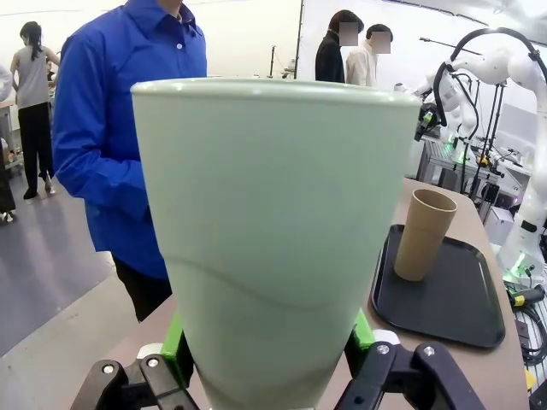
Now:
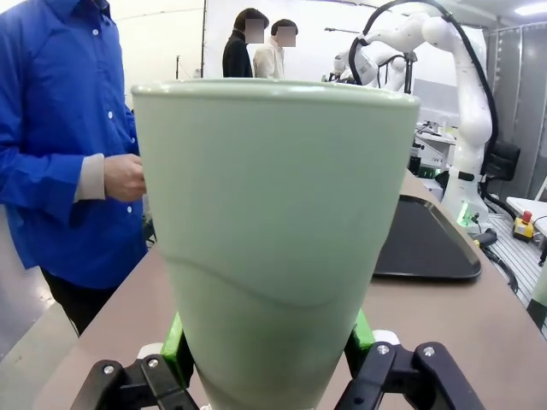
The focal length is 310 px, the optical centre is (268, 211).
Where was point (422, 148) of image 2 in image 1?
[502, 176]
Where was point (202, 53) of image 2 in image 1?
[298, 46]
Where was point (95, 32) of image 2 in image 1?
[179, 46]
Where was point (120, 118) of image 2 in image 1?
hidden
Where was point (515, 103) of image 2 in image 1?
out of view
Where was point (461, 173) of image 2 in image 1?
[524, 222]
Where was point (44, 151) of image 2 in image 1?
[125, 156]
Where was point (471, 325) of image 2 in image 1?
hidden
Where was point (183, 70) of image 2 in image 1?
[278, 60]
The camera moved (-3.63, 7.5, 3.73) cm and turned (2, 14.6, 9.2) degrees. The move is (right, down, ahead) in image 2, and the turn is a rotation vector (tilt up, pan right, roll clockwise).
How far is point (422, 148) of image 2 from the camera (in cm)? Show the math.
Match in image 1: (502, 176)
Lens distortion: too large to triangulate
Depth ≈ 222.1 cm
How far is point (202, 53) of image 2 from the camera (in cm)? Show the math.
Match in image 1: (298, 46)
Lens distortion: too large to triangulate
Depth ≈ 322.3 cm
